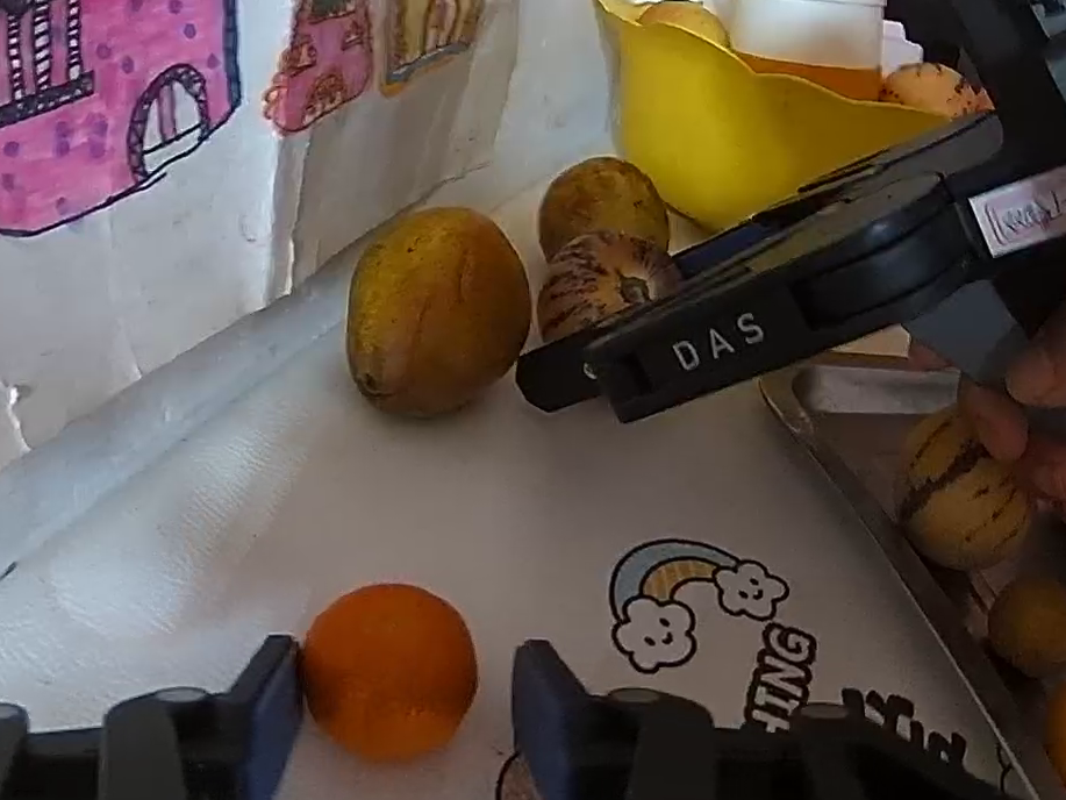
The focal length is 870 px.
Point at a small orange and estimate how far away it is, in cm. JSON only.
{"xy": [391, 671], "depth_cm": 14.8}
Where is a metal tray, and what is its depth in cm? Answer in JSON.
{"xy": [842, 395], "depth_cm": 28.7}
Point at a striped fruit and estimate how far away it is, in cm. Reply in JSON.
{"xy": [964, 500], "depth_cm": 20.3}
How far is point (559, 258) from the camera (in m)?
0.269
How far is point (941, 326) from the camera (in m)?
0.178
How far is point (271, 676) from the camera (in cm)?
12.5
